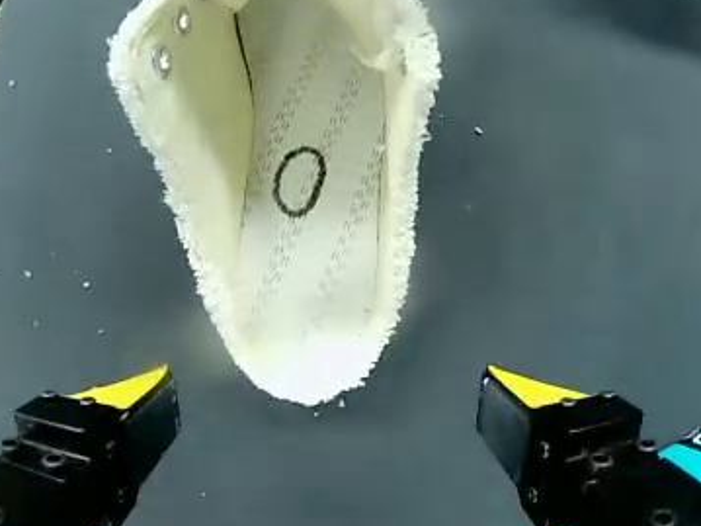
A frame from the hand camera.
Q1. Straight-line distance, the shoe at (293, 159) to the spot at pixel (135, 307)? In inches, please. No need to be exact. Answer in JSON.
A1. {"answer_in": 4}

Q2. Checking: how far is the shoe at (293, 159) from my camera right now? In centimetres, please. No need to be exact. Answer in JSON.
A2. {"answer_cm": 18}

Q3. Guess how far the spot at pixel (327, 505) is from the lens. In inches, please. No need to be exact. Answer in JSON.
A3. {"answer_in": 8}

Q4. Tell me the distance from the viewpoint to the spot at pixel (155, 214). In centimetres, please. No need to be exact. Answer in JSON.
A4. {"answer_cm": 19}

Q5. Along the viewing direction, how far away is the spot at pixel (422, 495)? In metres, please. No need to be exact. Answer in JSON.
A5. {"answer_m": 0.20}

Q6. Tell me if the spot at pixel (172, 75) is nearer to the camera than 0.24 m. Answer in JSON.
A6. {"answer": true}

